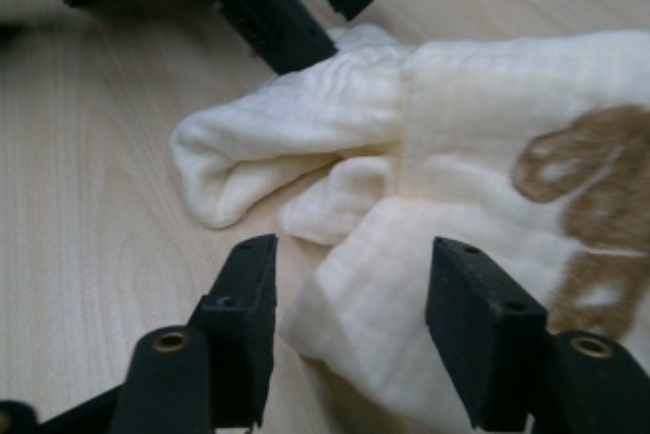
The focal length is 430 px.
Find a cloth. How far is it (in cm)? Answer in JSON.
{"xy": [504, 143], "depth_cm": 10.8}
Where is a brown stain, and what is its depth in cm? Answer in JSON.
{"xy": [615, 153], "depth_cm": 9.8}
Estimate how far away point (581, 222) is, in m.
0.102
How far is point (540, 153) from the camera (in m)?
0.105
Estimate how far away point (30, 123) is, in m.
0.201
